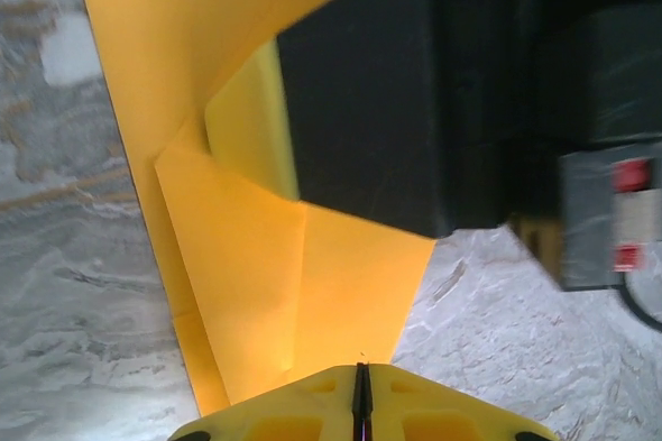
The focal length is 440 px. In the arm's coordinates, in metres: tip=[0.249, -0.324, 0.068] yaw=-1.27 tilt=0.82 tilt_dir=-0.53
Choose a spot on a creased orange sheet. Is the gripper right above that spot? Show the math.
Creased orange sheet: at (287, 290)
Spot straight below the gripper: (256, 347)
Offset right in the picture ≈ 0.011 m
Offset up in the picture ≈ 0.018 m
Picture right, in the arm's axes = (cos(yaw), sin(yaw)) = (cos(-1.27), sin(-1.27)) = (0.296, -0.955)
Picture up, in the arm's axes = (-sin(yaw), cos(yaw)) = (0.955, 0.296)
Move = offset right · picture right + offset up · picture up = 0.011 · (0.296, -0.955) + 0.018 · (0.955, 0.296) = (0.020, -0.005) m
Goal = tip + move = (0.249, -0.324) + (0.020, -0.005) = (0.269, -0.329) m
Length of the move = √(0.020² + (-0.005)²) = 0.021 m
Lined up (within 0.02 m)? 0.021 ≥ 0.02, so no
